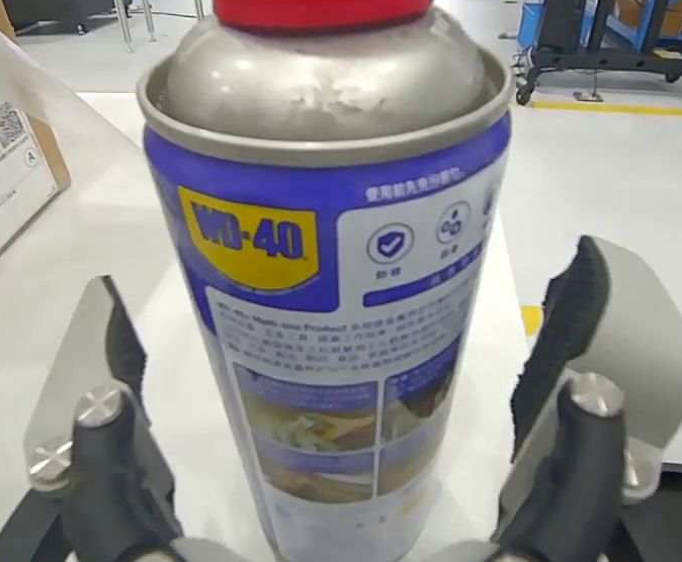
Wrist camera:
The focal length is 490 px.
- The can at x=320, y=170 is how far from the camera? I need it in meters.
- Approximately 0.063 m.
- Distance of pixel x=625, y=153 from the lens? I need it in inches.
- Approximately 74.8 in.
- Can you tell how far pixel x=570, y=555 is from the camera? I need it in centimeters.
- Approximately 6.3 cm.
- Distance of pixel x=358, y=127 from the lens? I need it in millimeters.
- Approximately 63 mm.
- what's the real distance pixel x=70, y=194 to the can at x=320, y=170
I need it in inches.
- Approximately 14.3 in.
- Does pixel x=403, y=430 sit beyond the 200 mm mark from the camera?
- No.
